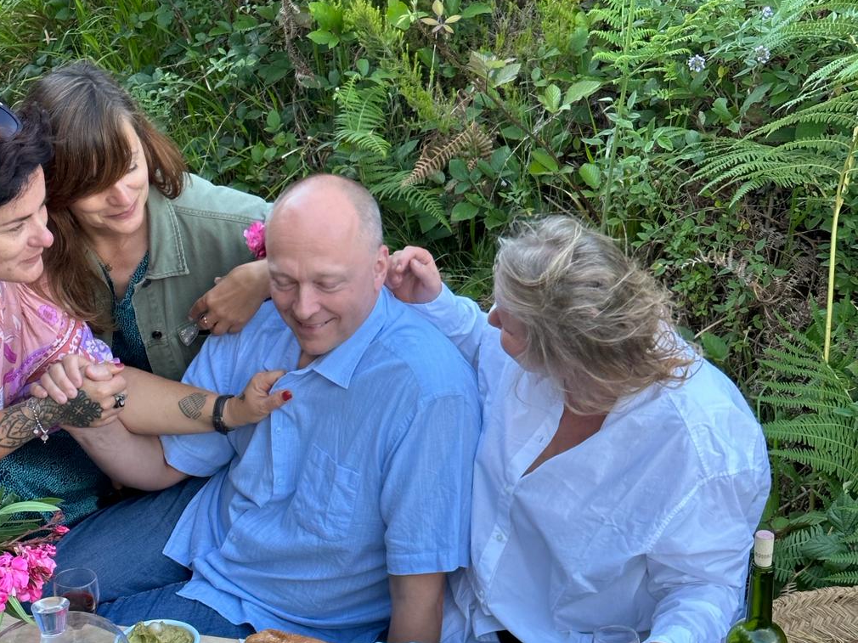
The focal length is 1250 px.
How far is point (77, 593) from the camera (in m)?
2.799
